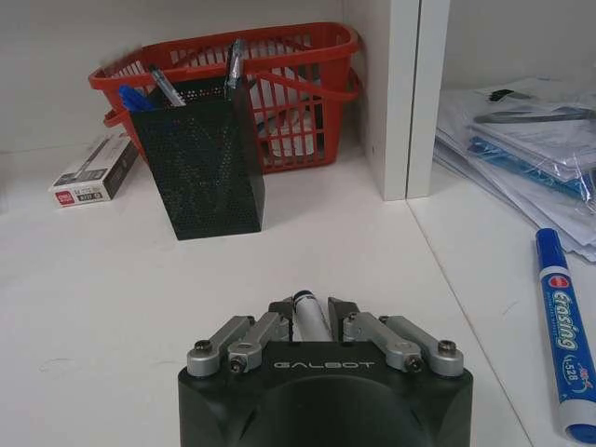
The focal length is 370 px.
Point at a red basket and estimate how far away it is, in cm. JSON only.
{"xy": [301, 76], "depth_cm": 32.5}
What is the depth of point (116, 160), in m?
0.405
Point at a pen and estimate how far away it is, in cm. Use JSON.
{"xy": [574, 363], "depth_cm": 16.5}
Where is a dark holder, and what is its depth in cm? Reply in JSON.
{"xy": [199, 148], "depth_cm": 25.6}
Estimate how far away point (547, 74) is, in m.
0.484
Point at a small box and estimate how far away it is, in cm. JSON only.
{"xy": [94, 179], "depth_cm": 37.1}
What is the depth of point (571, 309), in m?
0.188
